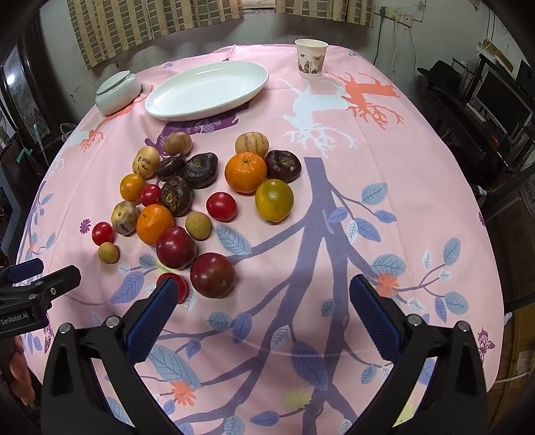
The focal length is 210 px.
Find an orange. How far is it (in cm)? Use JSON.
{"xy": [246, 171], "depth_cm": 20.9}
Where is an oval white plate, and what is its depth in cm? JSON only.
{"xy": [205, 91], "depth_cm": 36.0}
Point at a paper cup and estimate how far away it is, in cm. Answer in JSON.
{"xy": [311, 50], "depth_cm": 31.1}
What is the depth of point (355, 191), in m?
0.230
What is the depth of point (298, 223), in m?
0.216
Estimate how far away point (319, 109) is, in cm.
30.5
